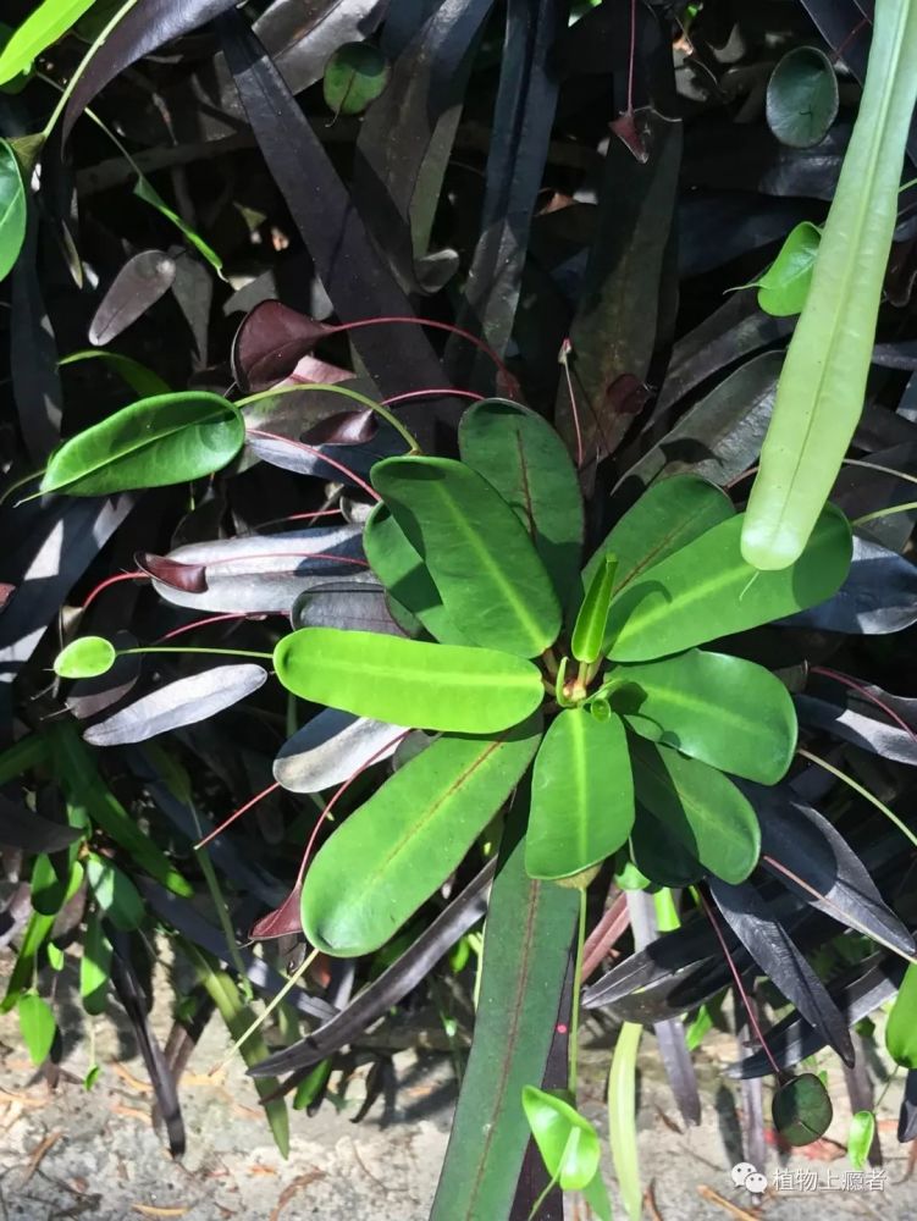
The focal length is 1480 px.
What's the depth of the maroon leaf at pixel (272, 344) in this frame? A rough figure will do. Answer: approximately 0.56 m
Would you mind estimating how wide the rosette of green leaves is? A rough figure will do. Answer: approximately 0.23 m
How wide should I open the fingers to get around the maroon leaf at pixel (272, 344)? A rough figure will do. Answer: approximately 0.03 m
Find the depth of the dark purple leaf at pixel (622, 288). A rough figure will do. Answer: approximately 0.60 m
